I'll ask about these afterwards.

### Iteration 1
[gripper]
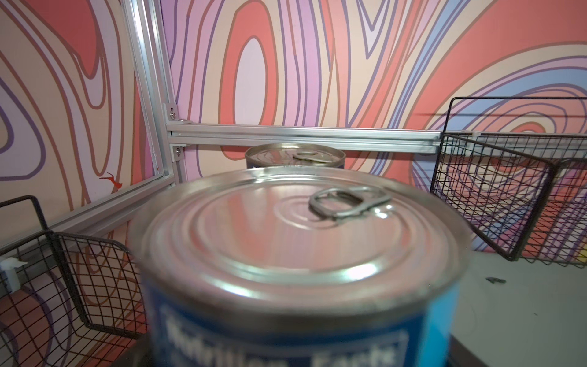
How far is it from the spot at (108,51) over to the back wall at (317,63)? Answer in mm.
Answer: About 290 millimetres.
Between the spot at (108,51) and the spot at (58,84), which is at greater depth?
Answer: The spot at (108,51).
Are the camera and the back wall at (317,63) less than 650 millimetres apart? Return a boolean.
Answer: True

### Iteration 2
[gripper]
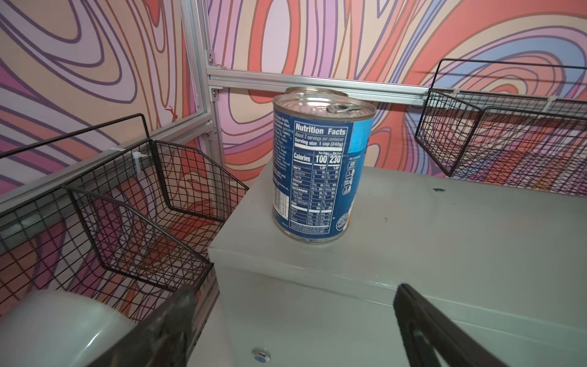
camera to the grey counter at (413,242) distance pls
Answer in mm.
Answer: About 205 millimetres.
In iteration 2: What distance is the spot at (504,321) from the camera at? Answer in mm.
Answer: About 156 millimetres.
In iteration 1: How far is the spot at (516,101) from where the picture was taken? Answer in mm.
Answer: About 315 millimetres.
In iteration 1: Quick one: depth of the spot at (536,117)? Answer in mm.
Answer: About 318 millimetres.
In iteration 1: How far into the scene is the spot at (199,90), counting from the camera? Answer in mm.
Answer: About 352 millimetres.
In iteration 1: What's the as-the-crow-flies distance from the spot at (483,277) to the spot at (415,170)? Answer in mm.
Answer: About 199 millimetres.
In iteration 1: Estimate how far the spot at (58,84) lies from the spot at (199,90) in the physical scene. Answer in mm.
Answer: About 166 millimetres.
